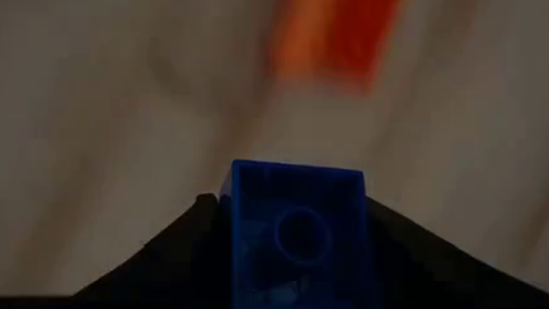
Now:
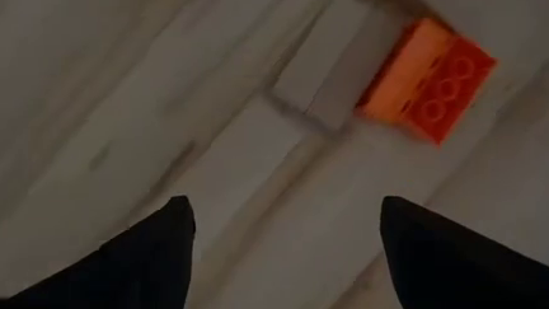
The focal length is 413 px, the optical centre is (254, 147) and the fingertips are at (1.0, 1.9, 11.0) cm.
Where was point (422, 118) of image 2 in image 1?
[340, 60]
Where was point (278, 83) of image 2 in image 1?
[167, 60]
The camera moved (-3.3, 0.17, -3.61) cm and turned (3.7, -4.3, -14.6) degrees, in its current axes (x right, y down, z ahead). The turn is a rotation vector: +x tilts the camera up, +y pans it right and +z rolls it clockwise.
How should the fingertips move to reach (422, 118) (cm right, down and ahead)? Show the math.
In image 1: (340, 60)
Lens distortion: small
Without the rotation = (340, 60) rotated by (-3.7, 4.3, 14.6) degrees = (388, 114)
Disparity in x = 388 - 422 = -34 px
Pixels from centre = 388 - 254 = 134 px
Depth = (focal length * move right - pixels from centre * move ahead) / disparity = (413 * (-3.3) - 134 * (-3.61)) / (-34) = (-1362.9 - (-483.74)) / (-34) = -879.16 / (-34) = 25.9 cm
Right of the camera = (x - centre x) * depth / focal length = (422 - 254) * 25.9 / 413 = 10.5 cm
Down from the camera = (y - centre y) * depth / focal length = (118 - 147) * 25.9 / 413 = -1.8 cm
Offset = (right, down, depth) - fingertips = (10.5, -1.8, 25.9) - (1.0, 1.9, 11.0) = (9.5, -3.7, 14.9) cm
Between the fingers? no
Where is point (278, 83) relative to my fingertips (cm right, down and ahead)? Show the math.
In image 1: (167, 60)
Lens distortion: small
Without the rotation = (167, 60) rotated by (-3.7, 4.3, 14.6) degrees = (220, 73)
Disparity in x = 220 - 278 = -58 px
Pixels from centre = 220 - 254 = -34 px
Depth = (focal length * move right - pixels from centre * move ahead) / disparity = (413 * (-3.3) - (-34) * (-3.61)) / (-58) = (-1362.9 - 122.74) / (-58) = -1485.64 / (-58) = 25.6 cm
Right of the camera = (x - centre x) * depth / focal length = (278 - 254) * 25.6 / 413 = 1.5 cm
Down from the camera = (y - centre y) * depth / focal length = (83 - 147) * 25.6 / 413 = -4.0 cm
Offset = (right, down, depth) - fingertips = (1.5, -4.0, 25.6) - (1.0, 1.9, 11.0) = (0.5, -5.9, 14.6) cm
Between the fingers? no
